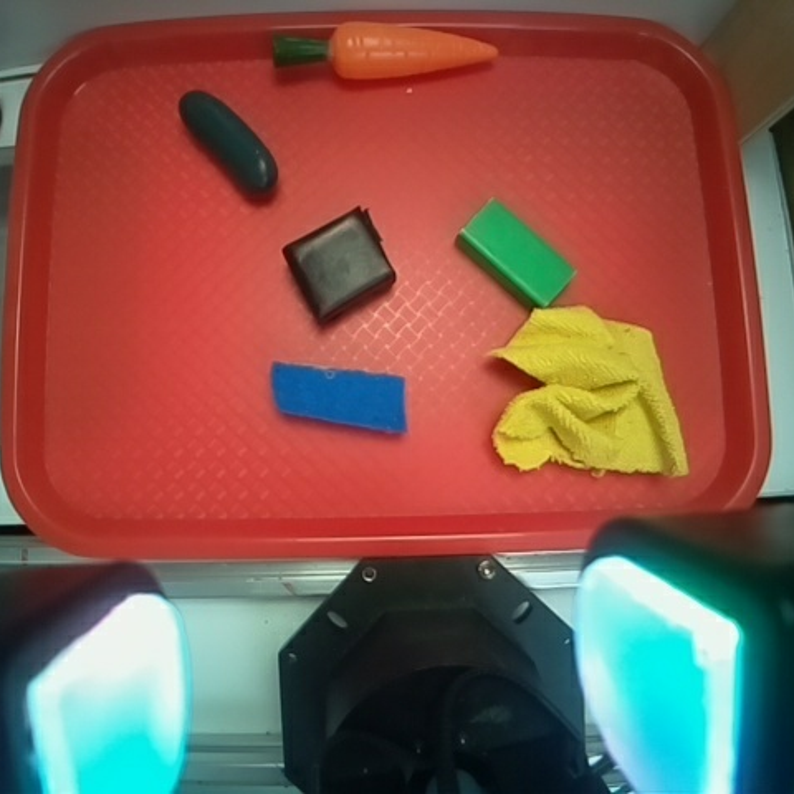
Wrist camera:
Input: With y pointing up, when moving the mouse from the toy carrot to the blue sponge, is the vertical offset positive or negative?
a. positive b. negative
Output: b
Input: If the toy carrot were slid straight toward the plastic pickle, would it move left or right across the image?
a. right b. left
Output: b
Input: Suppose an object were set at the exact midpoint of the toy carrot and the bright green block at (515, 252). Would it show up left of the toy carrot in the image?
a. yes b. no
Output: b
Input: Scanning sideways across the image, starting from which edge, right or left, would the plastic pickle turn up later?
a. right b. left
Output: a
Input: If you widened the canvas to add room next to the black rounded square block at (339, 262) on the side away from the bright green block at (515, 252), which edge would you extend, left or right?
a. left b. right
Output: a
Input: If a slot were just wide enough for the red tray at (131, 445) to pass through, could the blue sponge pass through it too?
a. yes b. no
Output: a
